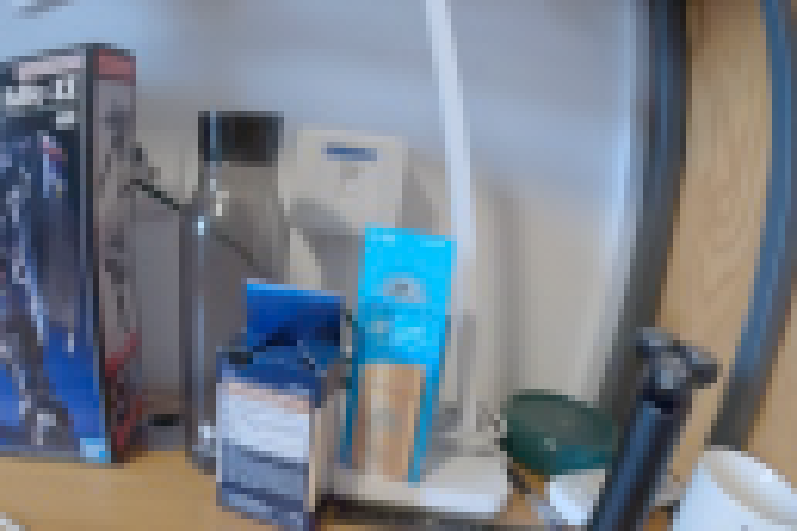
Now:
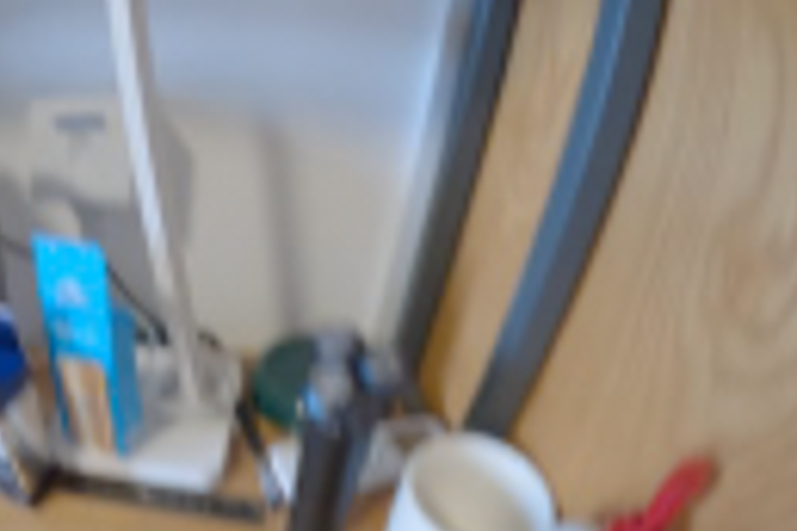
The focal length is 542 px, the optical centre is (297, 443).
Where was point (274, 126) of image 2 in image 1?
[506, 190]
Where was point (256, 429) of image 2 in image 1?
[514, 470]
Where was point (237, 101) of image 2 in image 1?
[475, 163]
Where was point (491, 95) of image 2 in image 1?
[677, 169]
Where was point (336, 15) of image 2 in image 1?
[551, 93]
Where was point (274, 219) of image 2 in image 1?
[503, 279]
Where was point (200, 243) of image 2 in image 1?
hidden
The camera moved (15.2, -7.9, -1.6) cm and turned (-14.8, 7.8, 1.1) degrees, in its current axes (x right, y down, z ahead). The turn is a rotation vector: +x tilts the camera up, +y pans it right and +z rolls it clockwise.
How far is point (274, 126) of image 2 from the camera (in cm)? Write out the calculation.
In image 1: (506, 190)
Lens distortion: too large to triangulate
Estimated depth: about 40.2 cm
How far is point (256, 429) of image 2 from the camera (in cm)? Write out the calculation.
In image 1: (514, 470)
Lens distortion: too large to triangulate
Estimated depth: about 44.6 cm
